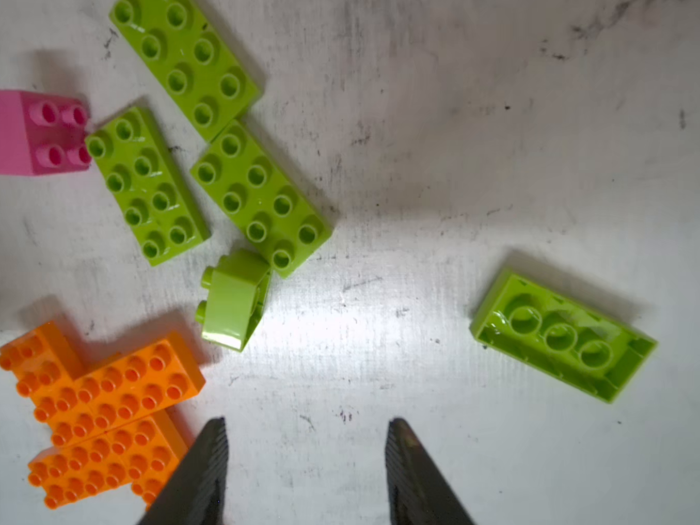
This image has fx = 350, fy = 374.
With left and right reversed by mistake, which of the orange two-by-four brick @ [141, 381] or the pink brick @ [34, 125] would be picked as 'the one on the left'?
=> the orange two-by-four brick
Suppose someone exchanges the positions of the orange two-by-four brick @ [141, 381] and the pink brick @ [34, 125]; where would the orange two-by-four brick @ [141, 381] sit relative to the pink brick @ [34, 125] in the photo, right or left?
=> left
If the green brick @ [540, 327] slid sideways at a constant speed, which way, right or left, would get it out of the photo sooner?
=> right
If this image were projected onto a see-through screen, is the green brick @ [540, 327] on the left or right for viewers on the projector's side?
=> right
